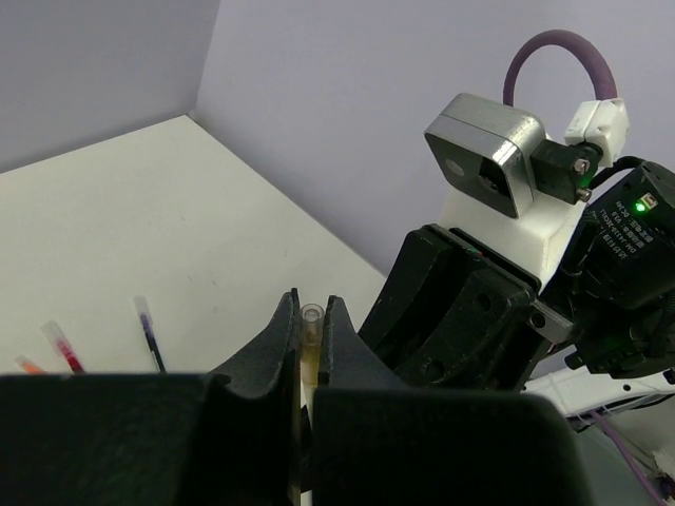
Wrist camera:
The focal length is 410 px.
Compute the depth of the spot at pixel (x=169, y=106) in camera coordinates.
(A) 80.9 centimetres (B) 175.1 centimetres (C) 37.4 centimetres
A
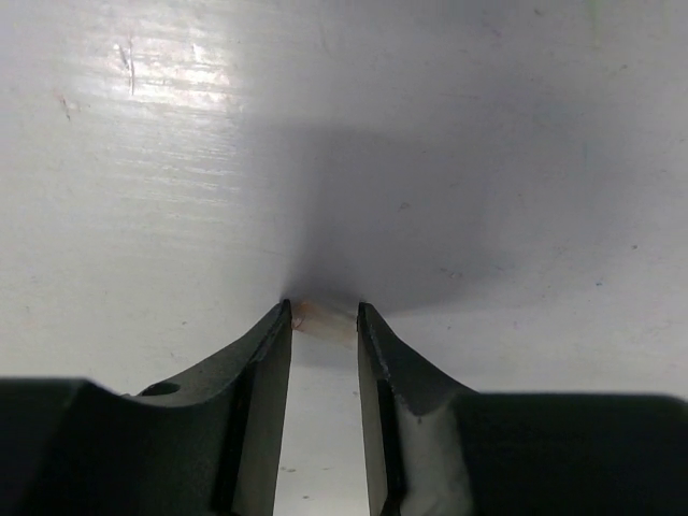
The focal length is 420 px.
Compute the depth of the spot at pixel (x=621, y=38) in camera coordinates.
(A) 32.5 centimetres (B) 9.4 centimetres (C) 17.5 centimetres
B
